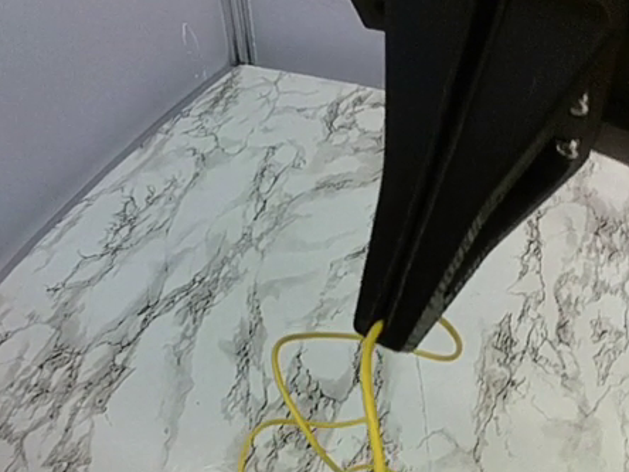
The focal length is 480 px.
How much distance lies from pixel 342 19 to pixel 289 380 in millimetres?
526

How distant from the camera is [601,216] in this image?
1.484 feet

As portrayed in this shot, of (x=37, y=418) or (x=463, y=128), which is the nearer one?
(x=463, y=128)

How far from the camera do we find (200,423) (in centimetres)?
34.2

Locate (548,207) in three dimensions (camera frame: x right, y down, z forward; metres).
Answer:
(0.249, -0.032, 0.466)

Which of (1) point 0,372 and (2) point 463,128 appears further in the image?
(1) point 0,372

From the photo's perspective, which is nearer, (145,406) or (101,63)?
(145,406)

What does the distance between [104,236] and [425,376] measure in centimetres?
36.2

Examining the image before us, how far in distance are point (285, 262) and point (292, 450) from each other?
17.7cm

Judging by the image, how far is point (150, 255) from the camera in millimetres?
465

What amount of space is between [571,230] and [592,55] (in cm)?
43.2

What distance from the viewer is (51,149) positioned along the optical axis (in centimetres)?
51.6

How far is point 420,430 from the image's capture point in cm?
32.4

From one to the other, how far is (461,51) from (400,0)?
0.056 ft

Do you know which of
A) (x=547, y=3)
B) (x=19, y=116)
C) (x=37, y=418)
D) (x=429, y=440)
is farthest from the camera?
(x=19, y=116)

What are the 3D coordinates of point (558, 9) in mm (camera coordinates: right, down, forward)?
(42, -40, 70)

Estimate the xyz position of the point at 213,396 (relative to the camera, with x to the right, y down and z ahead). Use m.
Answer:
(-0.081, 0.125, 0.356)

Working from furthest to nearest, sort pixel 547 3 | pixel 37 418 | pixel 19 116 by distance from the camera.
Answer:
pixel 19 116
pixel 37 418
pixel 547 3

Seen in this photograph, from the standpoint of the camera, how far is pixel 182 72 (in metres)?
0.678

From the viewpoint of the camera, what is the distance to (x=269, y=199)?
1.661 ft

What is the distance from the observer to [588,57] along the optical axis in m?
0.069

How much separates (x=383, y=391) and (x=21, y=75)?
1.604 ft

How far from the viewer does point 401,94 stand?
86 mm
